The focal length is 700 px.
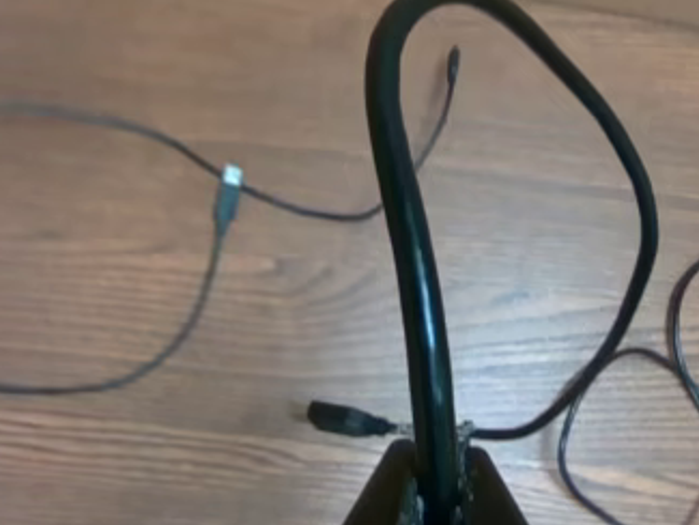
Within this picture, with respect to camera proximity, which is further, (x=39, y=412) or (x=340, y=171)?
(x=340, y=171)

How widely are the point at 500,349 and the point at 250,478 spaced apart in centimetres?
19.1

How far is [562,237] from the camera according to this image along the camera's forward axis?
1.714ft

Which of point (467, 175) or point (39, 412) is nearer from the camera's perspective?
point (39, 412)

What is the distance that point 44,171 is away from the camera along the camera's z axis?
20.92 inches

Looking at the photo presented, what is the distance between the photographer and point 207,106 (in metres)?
0.546

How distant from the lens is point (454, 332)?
0.503 m

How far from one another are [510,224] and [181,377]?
0.259m

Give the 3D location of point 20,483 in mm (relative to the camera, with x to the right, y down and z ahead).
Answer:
(-205, 139, 479)

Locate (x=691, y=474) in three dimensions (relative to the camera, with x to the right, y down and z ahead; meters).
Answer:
(0.245, 0.153, 0.479)

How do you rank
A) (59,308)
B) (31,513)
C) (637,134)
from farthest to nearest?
(637,134) > (59,308) > (31,513)

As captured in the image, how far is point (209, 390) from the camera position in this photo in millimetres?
494

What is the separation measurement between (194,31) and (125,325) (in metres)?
0.234

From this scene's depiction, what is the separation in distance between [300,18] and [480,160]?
0.612 feet

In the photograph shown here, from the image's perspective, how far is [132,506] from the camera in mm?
475

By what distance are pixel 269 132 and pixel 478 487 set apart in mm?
485

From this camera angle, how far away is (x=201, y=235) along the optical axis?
1.706 ft

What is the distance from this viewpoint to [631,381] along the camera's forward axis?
19.49 inches

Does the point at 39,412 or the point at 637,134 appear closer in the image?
the point at 39,412

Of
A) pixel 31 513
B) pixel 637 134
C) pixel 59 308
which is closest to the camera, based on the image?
pixel 31 513

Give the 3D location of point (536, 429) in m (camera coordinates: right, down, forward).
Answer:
(0.133, 0.118, 0.486)

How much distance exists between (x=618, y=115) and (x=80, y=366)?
17.48 inches

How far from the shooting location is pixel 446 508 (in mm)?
83
